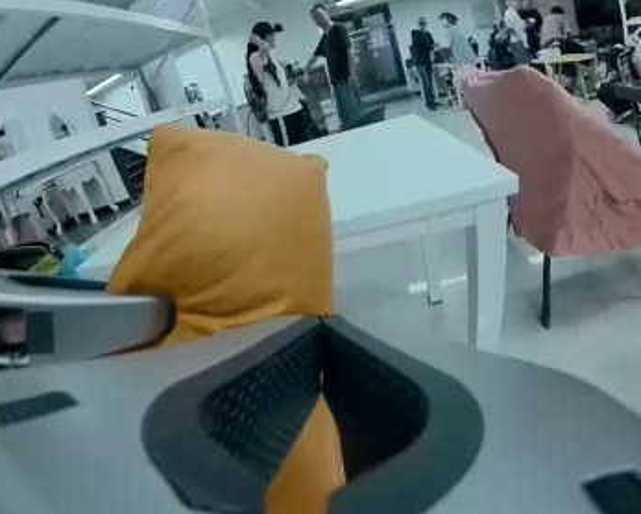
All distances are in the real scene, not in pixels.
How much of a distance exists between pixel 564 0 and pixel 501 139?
213.80 inches

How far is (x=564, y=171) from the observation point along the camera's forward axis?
54.9 cm

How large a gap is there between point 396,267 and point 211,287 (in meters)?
1.307

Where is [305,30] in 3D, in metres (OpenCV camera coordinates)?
(-0.295, -3.954, 3.881)

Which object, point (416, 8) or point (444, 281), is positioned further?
point (416, 8)

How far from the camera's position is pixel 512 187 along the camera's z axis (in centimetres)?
31.5

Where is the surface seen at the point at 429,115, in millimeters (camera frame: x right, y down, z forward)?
(1772, -2198, 3877)

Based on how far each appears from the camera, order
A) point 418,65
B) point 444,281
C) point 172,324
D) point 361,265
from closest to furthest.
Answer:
point 172,324 → point 444,281 → point 361,265 → point 418,65

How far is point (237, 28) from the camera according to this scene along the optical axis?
3.849 m

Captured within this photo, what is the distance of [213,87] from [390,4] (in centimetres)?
389.4

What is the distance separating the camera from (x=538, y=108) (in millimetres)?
481

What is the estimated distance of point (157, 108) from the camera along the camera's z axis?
1.518 meters

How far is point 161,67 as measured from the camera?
1374mm

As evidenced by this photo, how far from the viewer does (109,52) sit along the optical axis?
90.8 centimetres

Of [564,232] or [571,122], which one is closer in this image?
[571,122]

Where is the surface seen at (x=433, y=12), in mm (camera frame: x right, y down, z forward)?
(2322, -4791, 3957)

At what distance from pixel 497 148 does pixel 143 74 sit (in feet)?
6.714

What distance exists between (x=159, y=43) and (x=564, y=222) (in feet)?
6.238

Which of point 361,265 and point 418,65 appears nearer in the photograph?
point 361,265

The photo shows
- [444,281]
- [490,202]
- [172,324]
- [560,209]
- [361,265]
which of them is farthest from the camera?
[361,265]

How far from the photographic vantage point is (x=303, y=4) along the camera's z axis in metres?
3.617

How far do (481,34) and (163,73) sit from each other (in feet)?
20.417

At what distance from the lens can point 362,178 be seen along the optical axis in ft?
1.514
